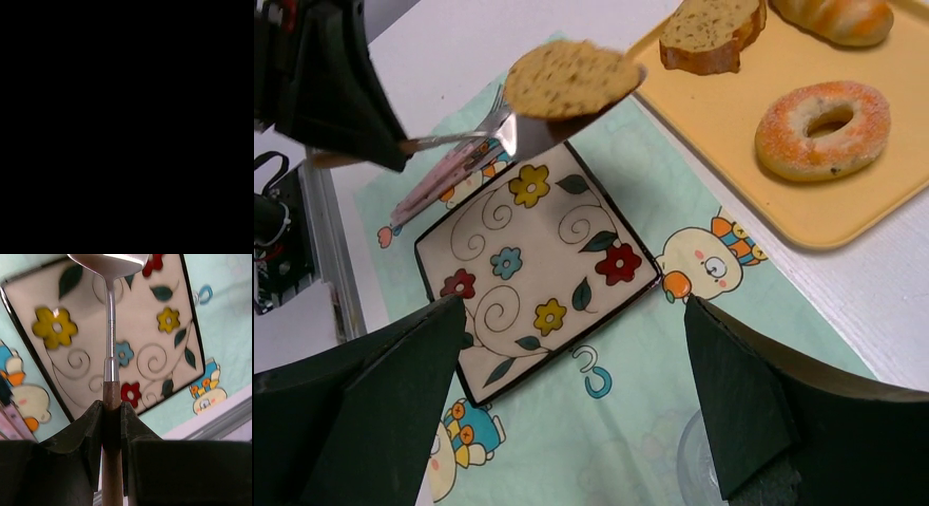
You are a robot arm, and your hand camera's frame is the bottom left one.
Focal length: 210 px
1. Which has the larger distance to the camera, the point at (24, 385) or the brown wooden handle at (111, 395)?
The point at (24, 385).
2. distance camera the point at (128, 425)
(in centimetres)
9.8 cm.
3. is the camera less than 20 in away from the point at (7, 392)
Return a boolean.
True
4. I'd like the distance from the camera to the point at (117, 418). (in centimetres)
13.0 cm.
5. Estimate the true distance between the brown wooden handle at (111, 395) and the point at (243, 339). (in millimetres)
322 mm.
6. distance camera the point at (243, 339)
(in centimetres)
36.3 cm.
